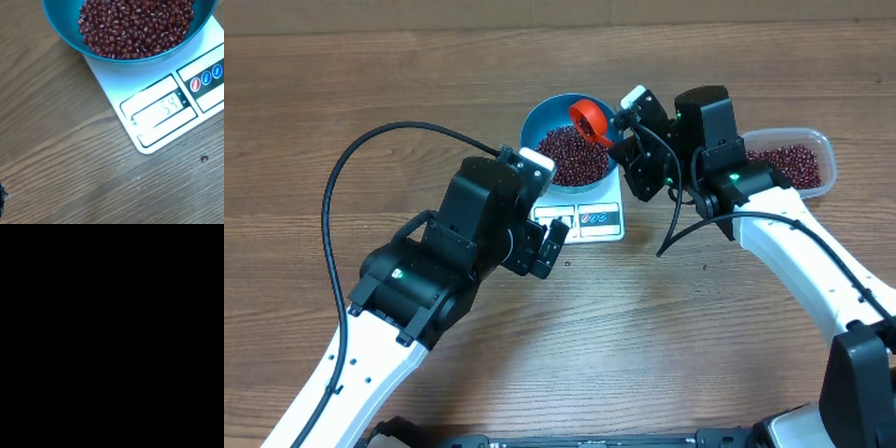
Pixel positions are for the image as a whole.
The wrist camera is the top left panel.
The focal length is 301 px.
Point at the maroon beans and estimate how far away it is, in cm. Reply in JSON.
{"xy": [134, 8], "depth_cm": 31.6}
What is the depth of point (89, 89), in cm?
35.4
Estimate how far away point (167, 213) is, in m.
0.311
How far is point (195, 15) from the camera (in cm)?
31.9
